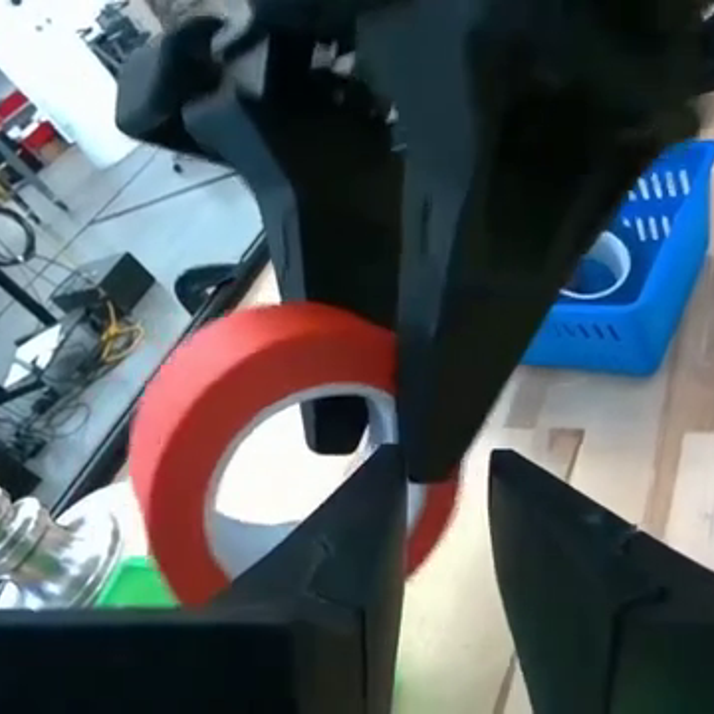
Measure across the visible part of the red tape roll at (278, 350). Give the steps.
Real span ≈ 4.6 cm
Edge pixels: (147, 530), (338, 309)
Apparent span = sqrt((338 - 147)^2 + (530 - 309)^2) = 292 px
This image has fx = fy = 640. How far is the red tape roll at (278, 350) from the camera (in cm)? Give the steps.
Distance = focal length * real span / apparent span = 640 * 4.6 / 292 = 10.1 cm
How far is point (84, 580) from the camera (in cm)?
34.8
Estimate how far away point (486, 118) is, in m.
0.089
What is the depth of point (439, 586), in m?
0.280
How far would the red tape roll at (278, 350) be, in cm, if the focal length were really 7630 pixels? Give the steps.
Distance = focal length * real span / apparent span = 7630 * 4.6 / 292 = 120.2 cm
